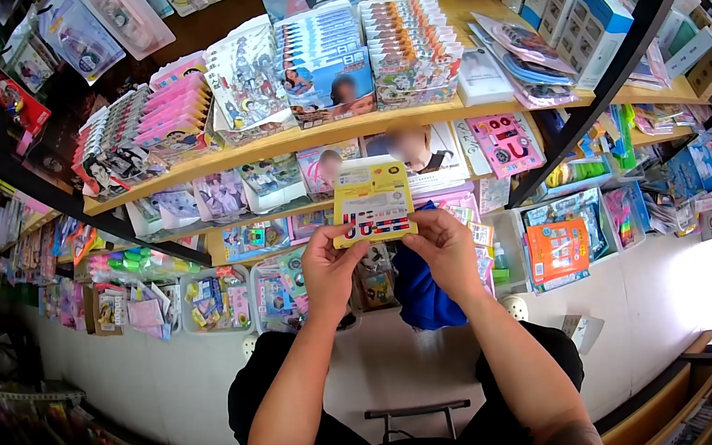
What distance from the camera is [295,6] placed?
310mm

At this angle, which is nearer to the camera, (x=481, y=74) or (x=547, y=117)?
(x=481, y=74)

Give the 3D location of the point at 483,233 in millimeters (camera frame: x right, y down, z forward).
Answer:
(291, 27, 613)

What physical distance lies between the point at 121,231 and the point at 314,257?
0.523 meters

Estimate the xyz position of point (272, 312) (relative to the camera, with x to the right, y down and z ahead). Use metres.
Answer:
(-0.237, 0.256, 0.763)

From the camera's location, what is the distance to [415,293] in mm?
514

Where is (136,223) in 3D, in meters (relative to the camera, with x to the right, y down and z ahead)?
(-0.503, 0.009, 0.521)

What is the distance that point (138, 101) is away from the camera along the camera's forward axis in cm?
27.7

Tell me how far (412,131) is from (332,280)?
291 mm

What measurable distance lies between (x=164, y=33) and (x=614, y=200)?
112.7cm

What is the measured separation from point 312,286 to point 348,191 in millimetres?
146

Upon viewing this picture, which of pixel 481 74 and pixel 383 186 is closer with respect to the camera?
pixel 481 74

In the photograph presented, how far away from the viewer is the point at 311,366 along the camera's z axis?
30.6 centimetres

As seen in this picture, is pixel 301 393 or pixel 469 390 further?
pixel 469 390

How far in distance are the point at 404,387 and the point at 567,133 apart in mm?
767

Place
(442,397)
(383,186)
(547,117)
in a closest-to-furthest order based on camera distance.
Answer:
(383,186) < (547,117) < (442,397)

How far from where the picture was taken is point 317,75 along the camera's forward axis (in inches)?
9.63

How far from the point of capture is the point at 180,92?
0.264 metres

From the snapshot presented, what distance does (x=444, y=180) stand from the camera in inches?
18.18

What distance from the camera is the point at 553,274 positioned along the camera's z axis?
64.4cm

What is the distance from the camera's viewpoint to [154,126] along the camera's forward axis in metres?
0.258

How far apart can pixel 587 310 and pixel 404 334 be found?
2.184 ft

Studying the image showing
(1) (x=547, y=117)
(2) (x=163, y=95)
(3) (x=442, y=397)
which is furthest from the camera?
(3) (x=442, y=397)
